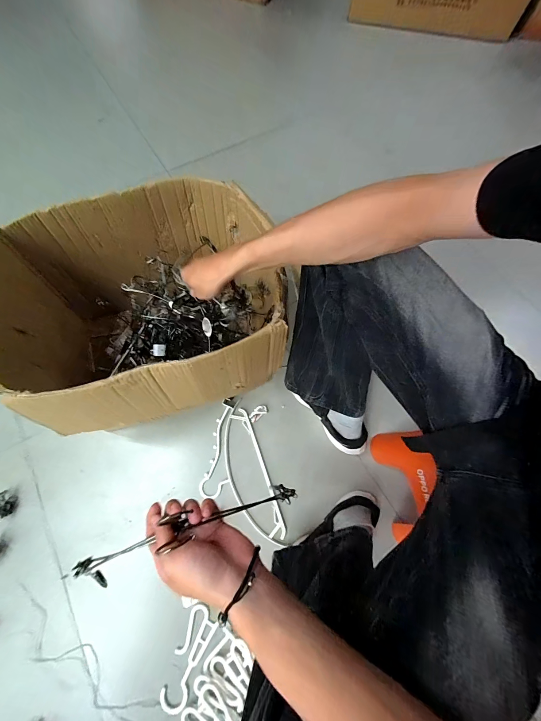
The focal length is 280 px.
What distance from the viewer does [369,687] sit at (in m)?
0.243

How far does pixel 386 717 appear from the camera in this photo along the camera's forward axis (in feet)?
0.757

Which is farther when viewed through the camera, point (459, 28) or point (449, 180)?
point (459, 28)

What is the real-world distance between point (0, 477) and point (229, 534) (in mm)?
785

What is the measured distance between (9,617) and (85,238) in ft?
2.916

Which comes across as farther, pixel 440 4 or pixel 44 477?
pixel 440 4

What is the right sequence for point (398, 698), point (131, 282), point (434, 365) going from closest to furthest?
point (398, 698), point (434, 365), point (131, 282)

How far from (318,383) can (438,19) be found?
2.050 metres

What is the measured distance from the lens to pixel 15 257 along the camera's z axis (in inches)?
22.27

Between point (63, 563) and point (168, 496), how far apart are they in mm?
287

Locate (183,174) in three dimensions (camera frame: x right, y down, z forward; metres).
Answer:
(-0.436, -0.922, 1.364)

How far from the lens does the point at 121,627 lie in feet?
2.024

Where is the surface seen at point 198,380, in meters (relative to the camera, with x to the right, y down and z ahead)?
(-0.136, 0.035, 0.510)

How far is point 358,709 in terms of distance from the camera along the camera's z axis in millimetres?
230

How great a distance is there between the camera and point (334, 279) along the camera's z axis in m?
0.447

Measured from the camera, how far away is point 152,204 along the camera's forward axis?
0.642m

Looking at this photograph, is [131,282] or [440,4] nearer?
[131,282]

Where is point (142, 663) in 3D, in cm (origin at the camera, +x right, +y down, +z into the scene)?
(-28.5, 66.5, 59.7)

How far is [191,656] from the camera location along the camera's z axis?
0.599 m

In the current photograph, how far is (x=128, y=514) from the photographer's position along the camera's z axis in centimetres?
68.0

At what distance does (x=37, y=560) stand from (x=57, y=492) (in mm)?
151

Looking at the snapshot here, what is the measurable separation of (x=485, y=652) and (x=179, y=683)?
25.23 inches

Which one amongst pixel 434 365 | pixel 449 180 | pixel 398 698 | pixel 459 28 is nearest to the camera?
pixel 398 698
